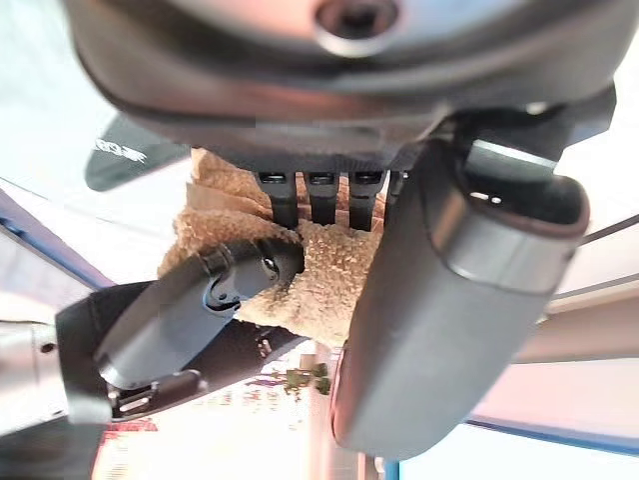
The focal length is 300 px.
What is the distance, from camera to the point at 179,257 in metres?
0.171

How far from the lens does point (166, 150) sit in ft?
1.410

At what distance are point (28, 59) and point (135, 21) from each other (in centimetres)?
42.6

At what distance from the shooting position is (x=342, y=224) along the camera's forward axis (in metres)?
0.170

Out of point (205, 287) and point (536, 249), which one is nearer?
point (536, 249)

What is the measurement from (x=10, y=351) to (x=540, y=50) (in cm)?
24.0

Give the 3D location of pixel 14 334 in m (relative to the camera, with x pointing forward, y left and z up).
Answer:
(0.162, 0.175, -0.043)

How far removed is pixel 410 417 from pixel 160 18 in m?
0.102

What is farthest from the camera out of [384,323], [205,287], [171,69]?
[205,287]

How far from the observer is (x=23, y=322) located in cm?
17.3

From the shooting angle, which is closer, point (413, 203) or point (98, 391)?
point (413, 203)

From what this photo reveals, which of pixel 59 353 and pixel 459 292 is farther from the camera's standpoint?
pixel 59 353

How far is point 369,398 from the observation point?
0.085m

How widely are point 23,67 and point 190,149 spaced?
0.177 metres

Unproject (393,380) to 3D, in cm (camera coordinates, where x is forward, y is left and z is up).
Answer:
(7.7, -1.5, -3.2)

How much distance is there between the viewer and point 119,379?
0.157 metres

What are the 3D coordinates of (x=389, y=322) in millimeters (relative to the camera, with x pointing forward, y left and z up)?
(70, -12, -16)

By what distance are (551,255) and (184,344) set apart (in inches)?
6.70

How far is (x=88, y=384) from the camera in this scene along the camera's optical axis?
16.9cm

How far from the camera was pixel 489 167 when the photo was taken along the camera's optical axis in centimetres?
5.2

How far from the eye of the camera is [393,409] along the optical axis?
3.34 inches

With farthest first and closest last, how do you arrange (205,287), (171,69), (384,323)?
1. (205,287)
2. (384,323)
3. (171,69)

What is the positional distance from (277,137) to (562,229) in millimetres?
54
